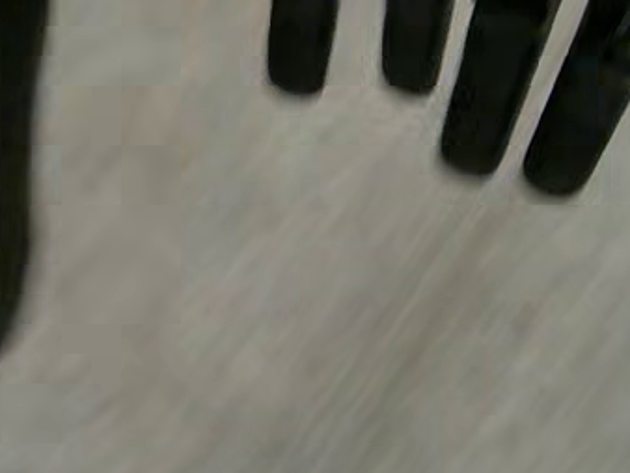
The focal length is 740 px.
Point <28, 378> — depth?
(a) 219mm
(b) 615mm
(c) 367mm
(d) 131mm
b
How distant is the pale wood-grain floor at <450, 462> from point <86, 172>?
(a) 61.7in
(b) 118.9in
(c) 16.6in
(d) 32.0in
c
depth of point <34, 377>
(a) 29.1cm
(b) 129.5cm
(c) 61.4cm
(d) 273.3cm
c
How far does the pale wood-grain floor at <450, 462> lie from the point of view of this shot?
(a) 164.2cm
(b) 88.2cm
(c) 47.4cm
c
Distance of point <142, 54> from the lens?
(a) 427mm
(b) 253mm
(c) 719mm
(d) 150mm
c
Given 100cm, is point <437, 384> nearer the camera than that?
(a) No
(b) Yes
b
